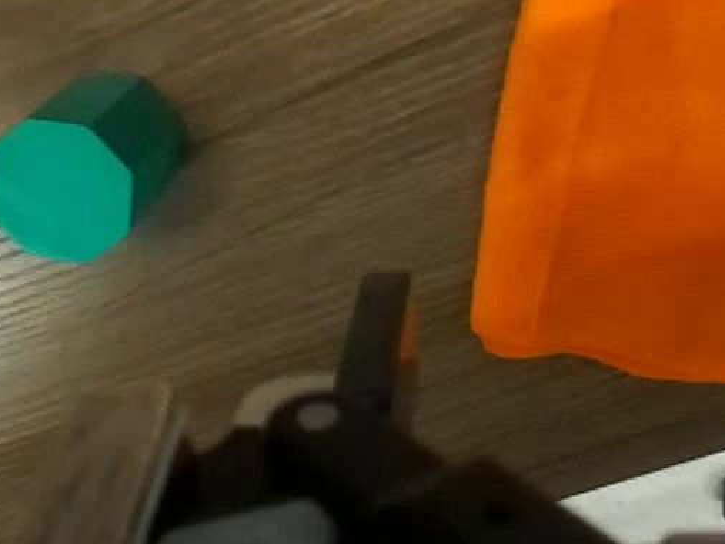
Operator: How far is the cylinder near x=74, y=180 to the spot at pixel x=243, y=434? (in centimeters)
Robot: 16.6 cm
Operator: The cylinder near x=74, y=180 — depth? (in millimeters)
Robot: 274 mm
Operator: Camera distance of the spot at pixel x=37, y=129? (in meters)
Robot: 0.271 m
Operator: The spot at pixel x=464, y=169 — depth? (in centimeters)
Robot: 30.8 cm
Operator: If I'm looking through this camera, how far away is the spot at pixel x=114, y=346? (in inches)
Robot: 14.1 in
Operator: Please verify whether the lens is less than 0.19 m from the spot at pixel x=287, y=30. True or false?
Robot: False
